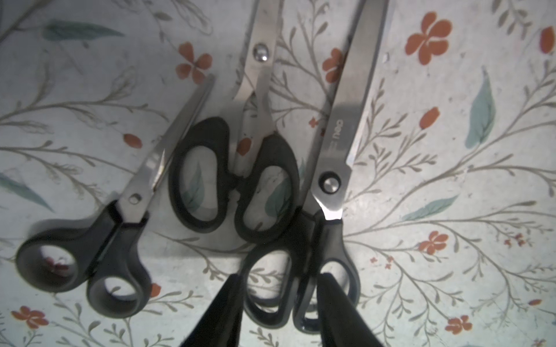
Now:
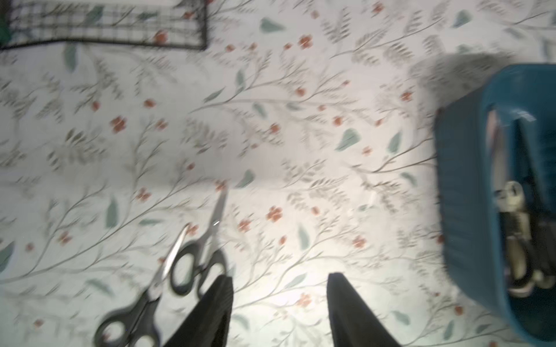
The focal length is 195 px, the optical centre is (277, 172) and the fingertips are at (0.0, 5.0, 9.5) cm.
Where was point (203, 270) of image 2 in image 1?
[242, 179]
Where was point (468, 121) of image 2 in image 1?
out of view
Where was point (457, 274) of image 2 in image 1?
out of view
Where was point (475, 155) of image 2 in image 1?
out of view
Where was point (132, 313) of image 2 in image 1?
[88, 237]
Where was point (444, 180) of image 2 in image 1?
out of view
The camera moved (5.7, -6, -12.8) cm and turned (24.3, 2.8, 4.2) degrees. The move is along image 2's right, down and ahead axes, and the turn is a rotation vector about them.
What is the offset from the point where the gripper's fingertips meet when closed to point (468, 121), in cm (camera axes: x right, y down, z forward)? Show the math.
Match in image 1: out of view, so can't triangulate
Depth by eye ≈ 19.1 cm
Right of the camera ≈ 18.7 cm
Down from the camera ≈ -4.7 cm
Offset = (right, down, depth) - fingertips = (18.7, -4.7, 19.1) - (0.0, 5.0, 9.5) = (18.7, -9.7, 9.6) cm
Between the fingers? no
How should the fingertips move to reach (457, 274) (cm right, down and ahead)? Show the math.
Match in image 1: out of view, so can't triangulate
Depth by eye ≈ 21.3 cm
Right of the camera ≈ 19.7 cm
Down from the camera ≈ 10.5 cm
Offset = (right, down, depth) - fingertips = (19.7, 10.5, 21.3) - (0.0, 5.0, 9.5) = (19.7, 5.5, 11.8) cm
Between the fingers? no
